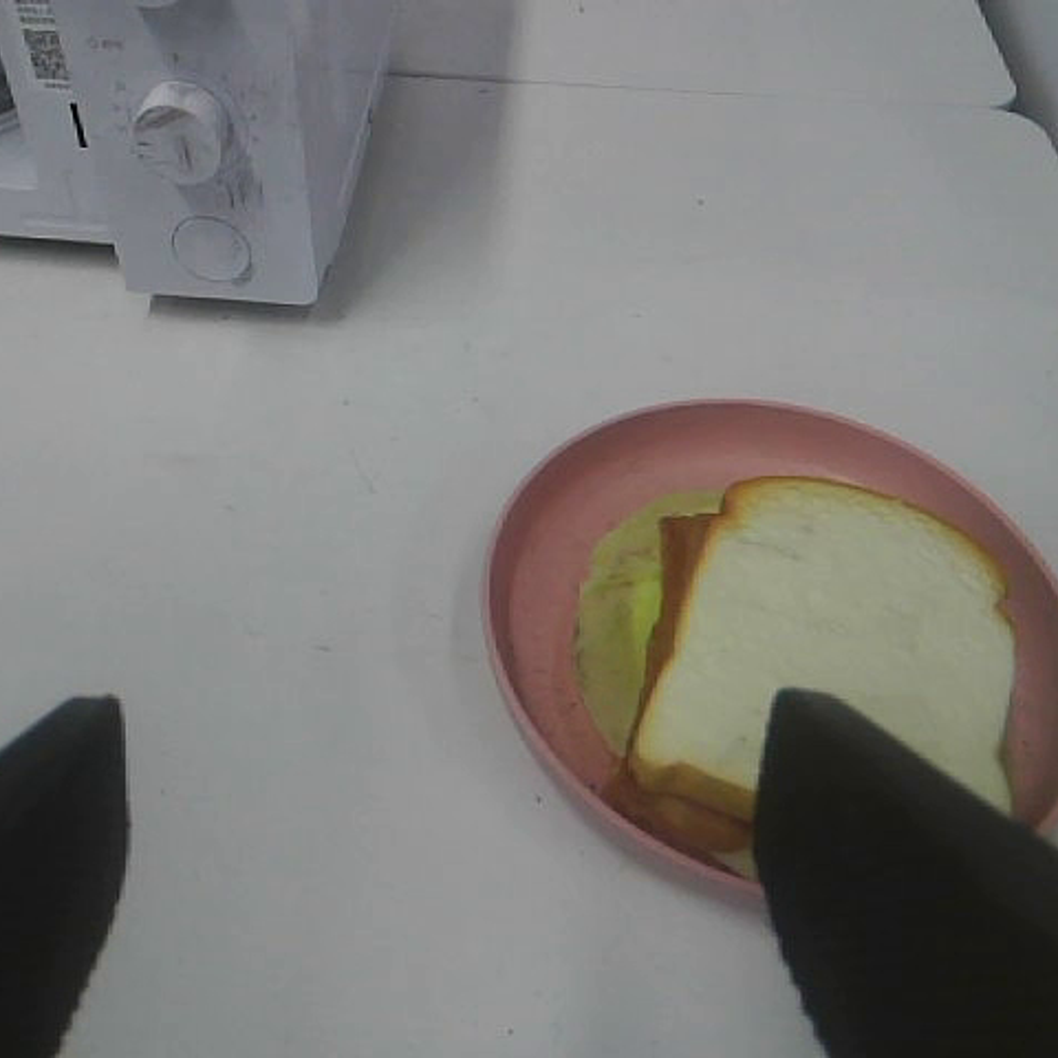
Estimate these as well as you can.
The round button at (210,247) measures 36mm across.
